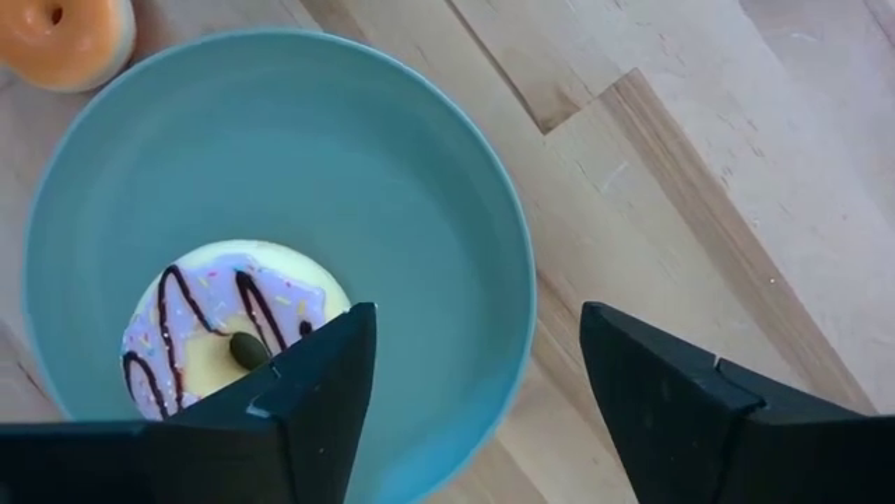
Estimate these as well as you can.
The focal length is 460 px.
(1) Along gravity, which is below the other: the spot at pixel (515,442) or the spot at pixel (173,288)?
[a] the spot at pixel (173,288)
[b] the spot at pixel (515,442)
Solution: [b]
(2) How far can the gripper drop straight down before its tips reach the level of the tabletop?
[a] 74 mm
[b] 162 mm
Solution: [a]
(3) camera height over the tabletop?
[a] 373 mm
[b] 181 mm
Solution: [b]
